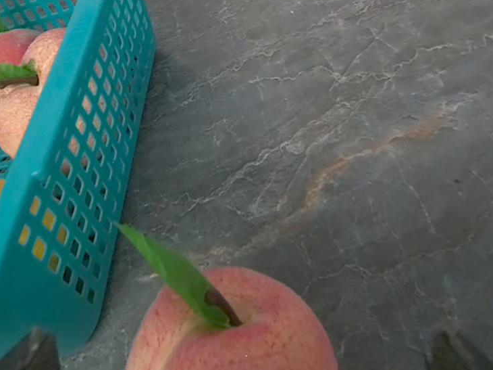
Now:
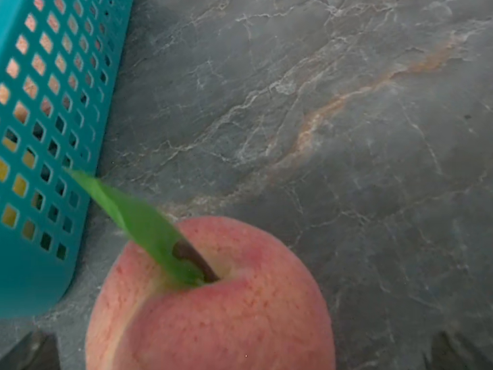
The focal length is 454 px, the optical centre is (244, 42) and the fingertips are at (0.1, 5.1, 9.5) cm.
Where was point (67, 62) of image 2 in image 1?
[101, 120]
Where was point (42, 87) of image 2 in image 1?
[82, 144]
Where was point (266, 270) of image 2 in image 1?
[283, 316]
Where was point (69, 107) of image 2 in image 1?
[101, 161]
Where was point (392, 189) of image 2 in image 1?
[390, 245]
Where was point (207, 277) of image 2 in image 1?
[233, 321]
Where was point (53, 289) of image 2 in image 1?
[82, 331]
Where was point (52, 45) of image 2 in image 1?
[91, 106]
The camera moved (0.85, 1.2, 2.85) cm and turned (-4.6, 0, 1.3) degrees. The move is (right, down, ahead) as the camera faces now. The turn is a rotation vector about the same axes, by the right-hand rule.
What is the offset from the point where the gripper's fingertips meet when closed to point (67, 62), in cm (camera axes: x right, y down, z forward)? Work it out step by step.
In image 1: (101, 120)
Lens distortion: small
Without the rotation = (101, 120) rotated by (4.6, 0, -1.3) degrees = (104, 86)
Disparity in x = 104 − 67 = 37 px
Pixels from centre = 104 − 244 = -140 px
Depth = (focal length × move right − pixels from centre × move ahead) ÷ disparity = (454 × 0.85 − (-140) × 2.85) ÷ 37 = (385.9 − (-399)) ÷ 37 = 784.9 ÷ 37 = 21.2 cm
Right of the camera = (x − centre x) × depth ÷ focal length = (67 − 244) × 21.2 ÷ 454 = -8.3 cm
Down from the camera = (y − centre y) × depth ÷ focal length = (62 − 42) × 21.2 ÷ 454 = 0.9 cm
Offset = (right, down, depth) − fingertips = (-8.3, 0.9, 21.2) − (0.1, 5.1, 9.5) = (-8.4, -4.2, 11.7) cm
Would closing now pinch that exact spot? no
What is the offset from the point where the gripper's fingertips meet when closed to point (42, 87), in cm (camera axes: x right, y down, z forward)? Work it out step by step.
In image 1: (82, 144)
Lens distortion: small
Without the rotation = (82, 144) rotated by (4.6, 0, -1.3) degrees = (86, 110)
Disparity in x = 86 − 42 = 44 px
Pixels from centre = 86 − 244 = -158 px
Depth = (focal length × move right − pixels from centre × move ahead) ÷ disparity = (454 × 0.85 − (-158) × 2.85) ÷ 44 = (385.9 − (-450.3)) ÷ 44 = 836.2 ÷ 44 = 19.0 cm
Right of the camera = (x − centre x) × depth ÷ focal length = (42 − 244) × 19.0 ÷ 454 = -8.5 cm
Down from the camera = (y − centre y) × depth ÷ focal length = (87 − 42) × 19.0 ÷ 454 = 1.9 cm
Offset = (right, down, depth) − fingertips = (-8.5, 1.9, 19.0) − (0.1, 5.1, 9.5) = (-8.6, -3.2, 9.5) cm
Would closing now pinch that exact spot? no
